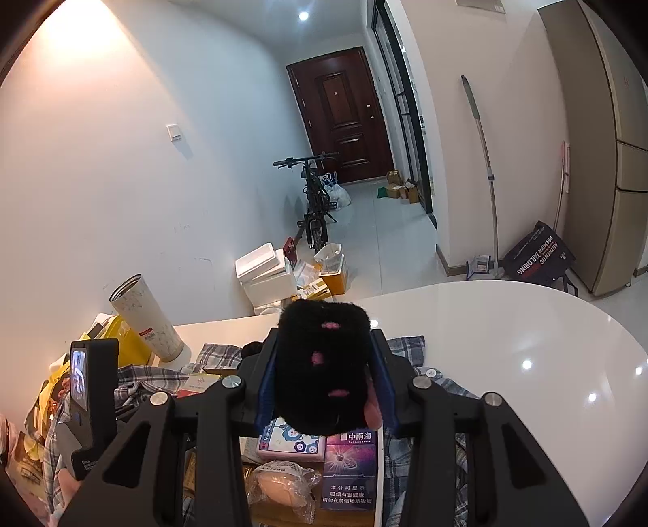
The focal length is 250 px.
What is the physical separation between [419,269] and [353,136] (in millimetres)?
2728

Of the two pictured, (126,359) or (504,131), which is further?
(504,131)

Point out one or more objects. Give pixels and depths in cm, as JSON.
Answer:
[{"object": "tissue pack", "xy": [292, 442], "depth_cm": 20.7}, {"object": "purple pack", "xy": [350, 470], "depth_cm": 17.6}, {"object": "white round table", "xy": [527, 345], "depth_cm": 24.2}, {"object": "plastic-wrapped bun", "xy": [280, 483], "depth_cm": 16.6}]

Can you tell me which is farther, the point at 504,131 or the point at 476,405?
the point at 504,131

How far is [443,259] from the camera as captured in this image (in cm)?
154.6

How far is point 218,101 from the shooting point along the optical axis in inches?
52.10

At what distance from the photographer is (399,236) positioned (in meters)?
2.092

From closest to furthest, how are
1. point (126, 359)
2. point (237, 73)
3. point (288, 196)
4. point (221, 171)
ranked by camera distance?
point (126, 359) → point (221, 171) → point (237, 73) → point (288, 196)

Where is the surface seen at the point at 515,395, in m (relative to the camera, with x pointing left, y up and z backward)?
(-0.225, -0.146, -0.198)

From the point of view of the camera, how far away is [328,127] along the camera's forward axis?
11.109 feet

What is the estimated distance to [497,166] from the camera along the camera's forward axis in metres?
1.005

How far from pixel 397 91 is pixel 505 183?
5.562 ft

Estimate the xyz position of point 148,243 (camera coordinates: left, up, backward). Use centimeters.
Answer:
(71.1, 11.1, -83.1)

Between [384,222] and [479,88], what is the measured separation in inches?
65.26

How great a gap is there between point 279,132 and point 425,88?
72.53 inches

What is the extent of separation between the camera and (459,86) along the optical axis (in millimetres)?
836

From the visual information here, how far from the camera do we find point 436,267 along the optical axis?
1609 millimetres

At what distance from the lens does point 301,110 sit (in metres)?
3.261
